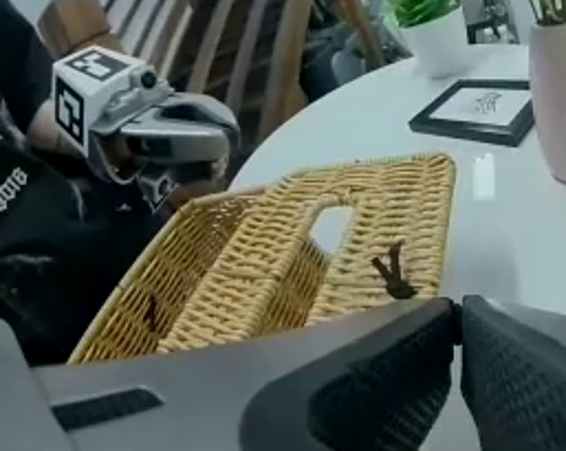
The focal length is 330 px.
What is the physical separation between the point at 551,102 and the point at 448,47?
0.32 meters

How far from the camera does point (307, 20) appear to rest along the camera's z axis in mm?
2139

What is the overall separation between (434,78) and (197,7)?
152.4 cm

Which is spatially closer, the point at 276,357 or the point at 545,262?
the point at 276,357

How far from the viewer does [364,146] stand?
0.44 metres

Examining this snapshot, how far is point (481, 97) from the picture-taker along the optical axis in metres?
0.34

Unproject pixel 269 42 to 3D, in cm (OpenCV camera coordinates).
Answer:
(-15.3, -106.9, 193.8)

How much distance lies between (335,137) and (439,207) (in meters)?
0.38

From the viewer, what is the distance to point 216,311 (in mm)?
198

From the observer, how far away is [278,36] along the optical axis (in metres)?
1.92

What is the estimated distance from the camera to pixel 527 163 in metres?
0.24

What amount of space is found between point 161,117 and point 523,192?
338 millimetres

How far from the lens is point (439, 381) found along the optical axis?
103 mm

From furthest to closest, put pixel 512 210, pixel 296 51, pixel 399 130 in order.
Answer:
pixel 296 51 → pixel 399 130 → pixel 512 210

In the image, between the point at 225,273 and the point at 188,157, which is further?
the point at 188,157

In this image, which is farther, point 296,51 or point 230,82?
point 296,51

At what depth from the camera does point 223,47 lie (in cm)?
162.4

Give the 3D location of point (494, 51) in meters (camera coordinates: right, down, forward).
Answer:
(0.330, -0.286, 0.423)

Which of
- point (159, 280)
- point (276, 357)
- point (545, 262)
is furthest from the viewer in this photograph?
point (159, 280)

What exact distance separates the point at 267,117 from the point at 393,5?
1347 mm

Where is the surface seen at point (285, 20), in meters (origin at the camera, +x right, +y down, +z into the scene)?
(-0.081, -1.236, 1.932)

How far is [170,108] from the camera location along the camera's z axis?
350 mm

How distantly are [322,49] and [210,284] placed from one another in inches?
86.34
